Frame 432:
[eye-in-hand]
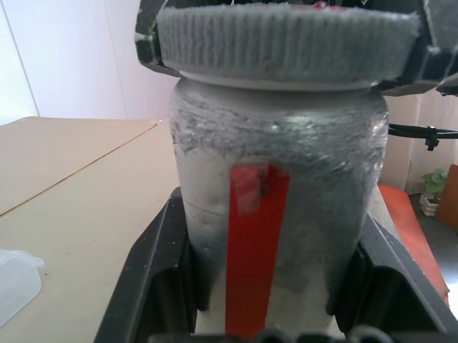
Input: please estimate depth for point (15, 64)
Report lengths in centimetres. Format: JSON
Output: {"estimate_cm": 73.6}
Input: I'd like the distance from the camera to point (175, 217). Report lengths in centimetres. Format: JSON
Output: {"estimate_cm": 7.0}
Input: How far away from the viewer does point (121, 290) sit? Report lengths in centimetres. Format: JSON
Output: {"estimate_cm": 5.6}
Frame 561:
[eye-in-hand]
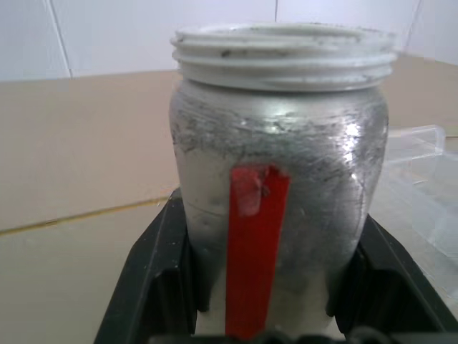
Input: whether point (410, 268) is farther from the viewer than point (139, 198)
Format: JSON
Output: {"estimate": false}
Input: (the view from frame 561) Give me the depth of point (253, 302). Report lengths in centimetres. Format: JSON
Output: {"estimate_cm": 6.2}
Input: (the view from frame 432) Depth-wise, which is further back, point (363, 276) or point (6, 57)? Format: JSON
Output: {"estimate": "point (6, 57)"}
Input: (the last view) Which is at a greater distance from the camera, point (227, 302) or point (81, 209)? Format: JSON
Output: {"estimate": "point (81, 209)"}
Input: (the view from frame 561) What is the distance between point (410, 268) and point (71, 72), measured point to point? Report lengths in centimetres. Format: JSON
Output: {"estimate_cm": 55.8}
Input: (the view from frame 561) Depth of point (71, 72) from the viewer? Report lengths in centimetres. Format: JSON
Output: {"estimate_cm": 48.1}
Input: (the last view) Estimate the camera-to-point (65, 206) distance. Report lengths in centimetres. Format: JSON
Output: {"estimate_cm": 18.6}
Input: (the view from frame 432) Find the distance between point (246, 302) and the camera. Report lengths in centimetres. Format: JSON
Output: {"estimate_cm": 6.4}
